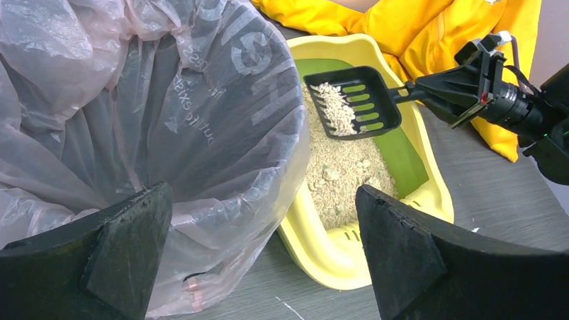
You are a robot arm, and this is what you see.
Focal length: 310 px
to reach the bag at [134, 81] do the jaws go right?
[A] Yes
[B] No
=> B
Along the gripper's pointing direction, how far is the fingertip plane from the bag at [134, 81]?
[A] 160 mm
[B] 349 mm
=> A
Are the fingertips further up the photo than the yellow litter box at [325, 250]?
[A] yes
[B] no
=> A
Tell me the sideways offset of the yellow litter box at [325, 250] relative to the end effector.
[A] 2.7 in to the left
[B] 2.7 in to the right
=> B
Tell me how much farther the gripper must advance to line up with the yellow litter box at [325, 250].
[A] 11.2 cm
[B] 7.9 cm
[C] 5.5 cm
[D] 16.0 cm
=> C
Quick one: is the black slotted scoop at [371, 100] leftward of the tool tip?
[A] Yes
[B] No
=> B
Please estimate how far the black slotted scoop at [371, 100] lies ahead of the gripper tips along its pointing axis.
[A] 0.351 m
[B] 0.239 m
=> B
